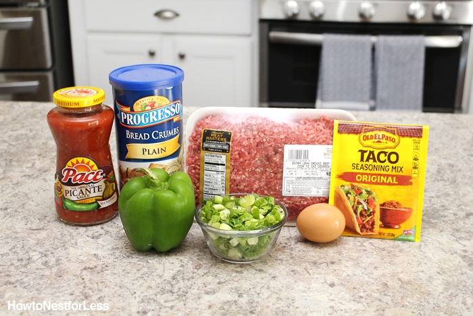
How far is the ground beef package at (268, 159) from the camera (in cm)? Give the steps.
Edges: (187, 118), (355, 118)
Real span ≈ 31.5 cm
Span in the image = 355 - 187 = 168 px
Focal length ≈ 550 px
Distance from the camera = focal length · real span / span in the image = 550 · 31.5 / 168 = 103.1 cm
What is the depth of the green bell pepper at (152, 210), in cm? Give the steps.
Edges: (160, 168), (160, 252)
Real span ≈ 14.1 cm
Span in the image = 252 - 168 = 84 px
Distance from the camera = focal length · real span / span in the image = 550 · 14.1 / 84 = 92.3 cm
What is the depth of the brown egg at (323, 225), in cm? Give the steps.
Edges: (295, 222), (345, 222)
Real span ≈ 8.7 cm
Span in the image = 345 - 295 = 50 px
Distance from the camera = focal length · real span / span in the image = 550 · 8.7 / 50 = 95.7 cm
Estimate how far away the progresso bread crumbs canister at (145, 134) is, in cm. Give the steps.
Edges: (132, 65), (142, 175)
Real span ≈ 20.1 cm
Span in the image = √((142 - 132)² + (175 - 65)²) = 110 px
Distance from the camera = focal length · real span / span in the image = 550 · 20.1 / 110 = 100.5 cm
